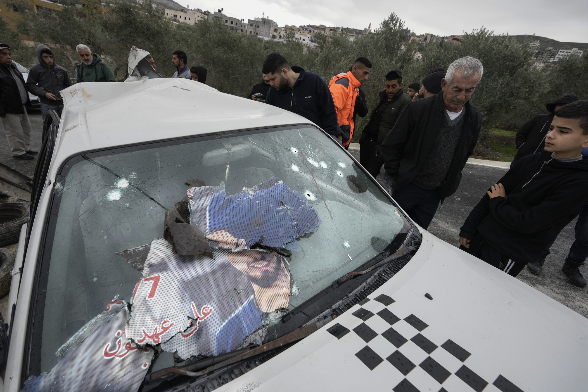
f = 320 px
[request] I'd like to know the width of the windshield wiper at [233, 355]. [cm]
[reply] 3 cm
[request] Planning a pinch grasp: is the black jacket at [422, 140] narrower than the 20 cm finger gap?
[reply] nope
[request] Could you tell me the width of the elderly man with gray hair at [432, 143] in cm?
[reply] 43 cm
